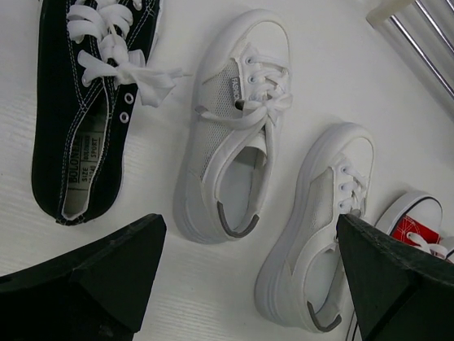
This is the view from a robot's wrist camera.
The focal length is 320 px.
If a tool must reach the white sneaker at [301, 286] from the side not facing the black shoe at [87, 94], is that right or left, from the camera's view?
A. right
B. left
A
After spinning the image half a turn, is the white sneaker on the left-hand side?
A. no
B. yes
B
